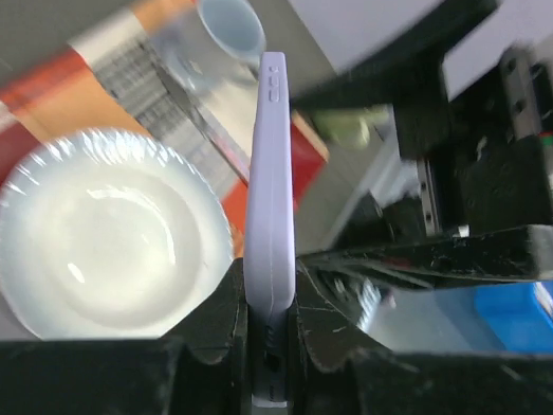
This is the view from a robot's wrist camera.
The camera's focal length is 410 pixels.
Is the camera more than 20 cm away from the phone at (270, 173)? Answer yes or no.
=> no
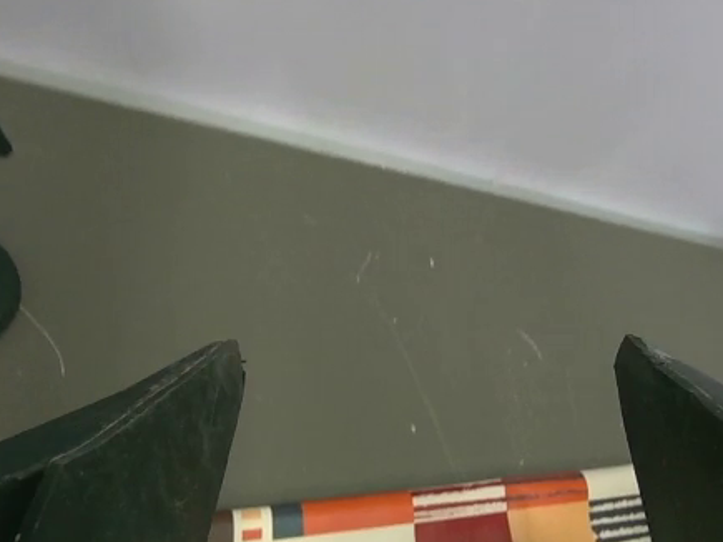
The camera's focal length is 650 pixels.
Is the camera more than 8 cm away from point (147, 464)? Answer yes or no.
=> yes
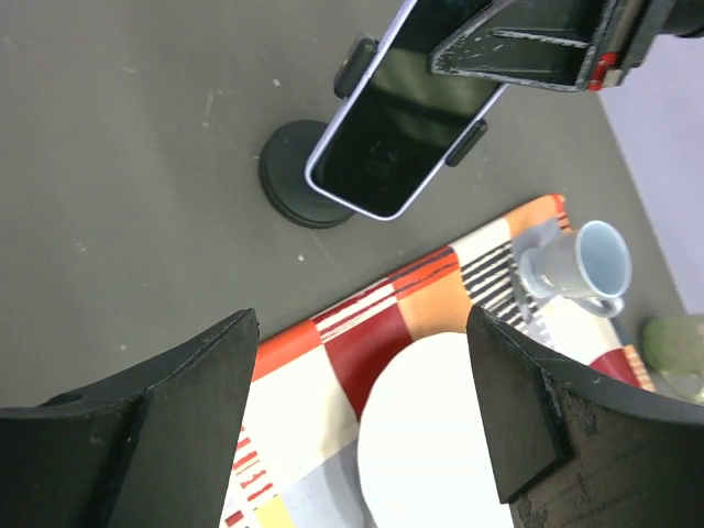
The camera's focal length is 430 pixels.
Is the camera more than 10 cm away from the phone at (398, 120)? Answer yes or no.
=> yes
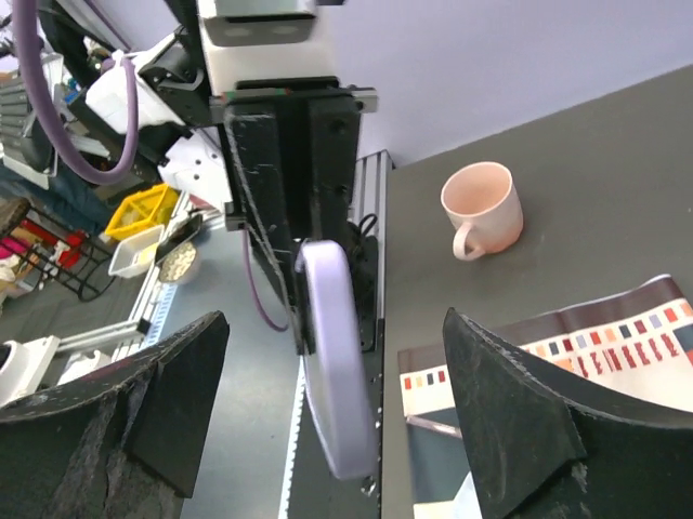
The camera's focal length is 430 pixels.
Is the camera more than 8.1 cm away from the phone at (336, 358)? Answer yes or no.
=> yes
